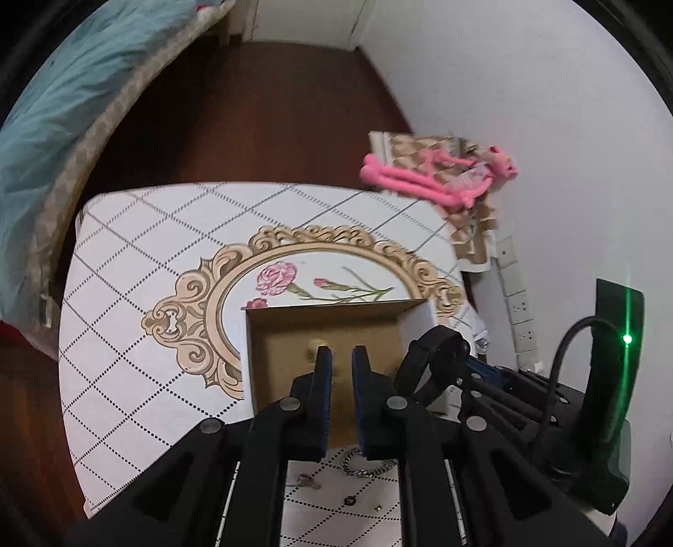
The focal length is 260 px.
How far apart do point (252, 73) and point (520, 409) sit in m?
1.75

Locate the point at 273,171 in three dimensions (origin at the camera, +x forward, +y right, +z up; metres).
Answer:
(0.869, -0.243, 0.423)

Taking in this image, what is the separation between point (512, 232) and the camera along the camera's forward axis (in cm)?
64.8

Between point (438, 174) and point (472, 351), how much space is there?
66.9 cm

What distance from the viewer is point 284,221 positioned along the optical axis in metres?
0.31

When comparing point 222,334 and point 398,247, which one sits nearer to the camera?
point 222,334

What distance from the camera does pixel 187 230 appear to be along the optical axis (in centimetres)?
26.9

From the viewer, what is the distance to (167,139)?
2.567 ft

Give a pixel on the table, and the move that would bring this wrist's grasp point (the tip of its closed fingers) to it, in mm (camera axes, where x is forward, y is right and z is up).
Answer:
(126,294), offset (92, -244, 25)

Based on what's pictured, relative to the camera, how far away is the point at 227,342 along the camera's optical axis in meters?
0.25

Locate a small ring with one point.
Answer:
[349, 500]

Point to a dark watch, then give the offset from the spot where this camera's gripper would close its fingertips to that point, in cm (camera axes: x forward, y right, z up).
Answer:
(433, 337), offset (5.1, 7.1, -0.3)

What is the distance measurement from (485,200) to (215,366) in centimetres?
84.4

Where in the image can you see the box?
(337, 333)

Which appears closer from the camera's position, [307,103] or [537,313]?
[537,313]

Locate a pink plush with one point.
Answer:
[421, 176]

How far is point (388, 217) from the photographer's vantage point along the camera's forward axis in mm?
357

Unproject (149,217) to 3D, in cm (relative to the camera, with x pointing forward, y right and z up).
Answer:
(25.7, -24.3, 8.8)

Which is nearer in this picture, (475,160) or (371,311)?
(371,311)

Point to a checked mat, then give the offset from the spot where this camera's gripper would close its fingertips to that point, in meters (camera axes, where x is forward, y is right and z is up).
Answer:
[421,147], offset (0.635, 0.283, 0.512)

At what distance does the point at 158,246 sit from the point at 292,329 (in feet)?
0.63

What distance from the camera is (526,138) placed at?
521 mm

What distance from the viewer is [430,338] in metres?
0.18
